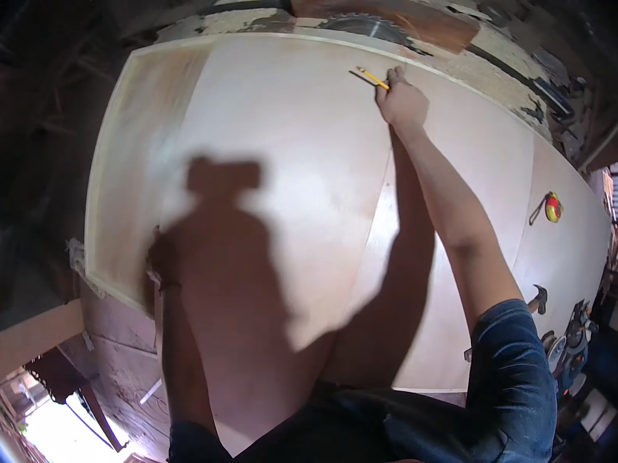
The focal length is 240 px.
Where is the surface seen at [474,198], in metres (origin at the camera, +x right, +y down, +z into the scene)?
(0.243, -0.051, 0.285)

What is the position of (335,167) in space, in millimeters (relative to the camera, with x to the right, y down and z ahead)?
(52, -125, 452)

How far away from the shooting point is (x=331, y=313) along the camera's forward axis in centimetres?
47.6

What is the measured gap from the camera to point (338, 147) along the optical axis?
1.468ft

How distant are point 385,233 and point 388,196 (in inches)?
2.88

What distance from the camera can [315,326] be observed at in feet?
1.566

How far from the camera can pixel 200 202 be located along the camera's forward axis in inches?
18.71

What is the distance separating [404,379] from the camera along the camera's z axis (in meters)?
0.487

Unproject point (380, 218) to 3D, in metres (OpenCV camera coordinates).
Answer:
(0.141, -0.025, 0.452)

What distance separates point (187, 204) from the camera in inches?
18.61

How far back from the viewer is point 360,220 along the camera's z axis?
0.457 meters

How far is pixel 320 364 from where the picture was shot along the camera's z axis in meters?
0.495

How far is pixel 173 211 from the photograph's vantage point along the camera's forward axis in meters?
0.474
